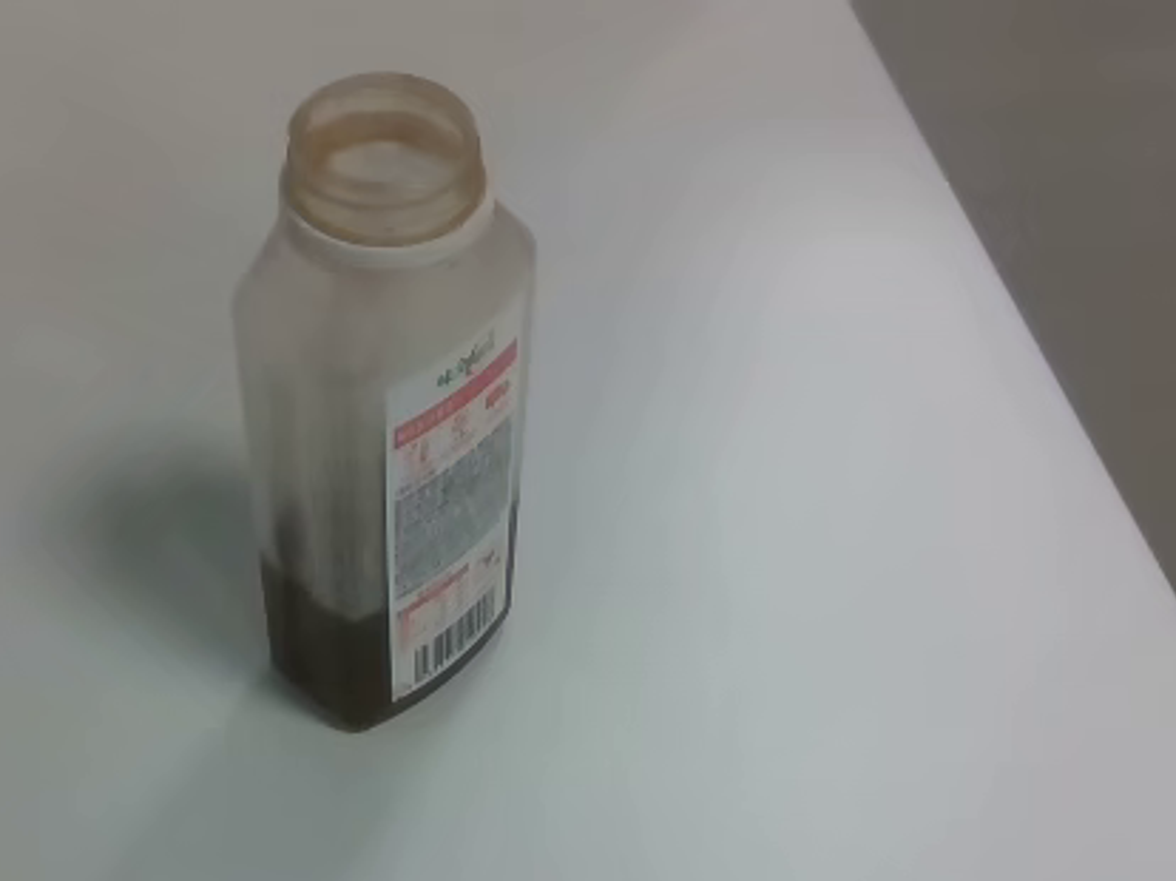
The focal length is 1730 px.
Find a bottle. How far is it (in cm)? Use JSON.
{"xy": [379, 424], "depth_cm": 33.9}
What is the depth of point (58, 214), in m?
0.54
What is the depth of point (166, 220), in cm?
54.1
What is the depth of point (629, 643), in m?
0.44
